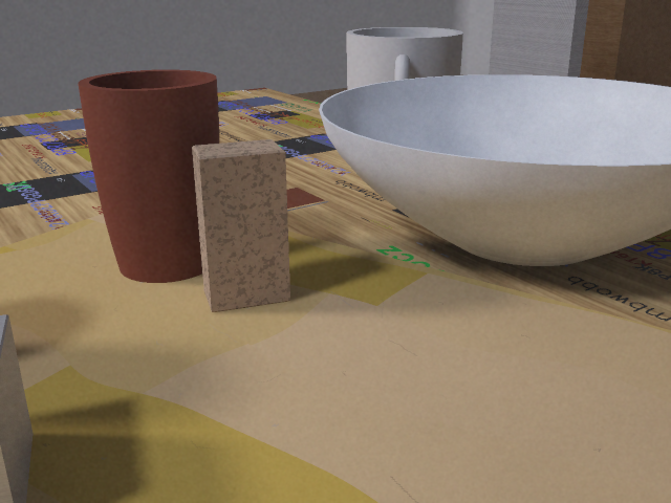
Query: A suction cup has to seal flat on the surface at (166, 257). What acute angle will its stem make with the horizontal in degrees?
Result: 8
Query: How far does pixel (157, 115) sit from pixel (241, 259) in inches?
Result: 3
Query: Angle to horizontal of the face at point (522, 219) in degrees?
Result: 49
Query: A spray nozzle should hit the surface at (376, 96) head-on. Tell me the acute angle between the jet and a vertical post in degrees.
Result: 72
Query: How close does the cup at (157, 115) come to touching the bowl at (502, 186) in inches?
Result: 2
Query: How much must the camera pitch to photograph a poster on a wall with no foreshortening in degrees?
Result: 22
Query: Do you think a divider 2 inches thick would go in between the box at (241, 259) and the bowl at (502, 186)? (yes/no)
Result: no
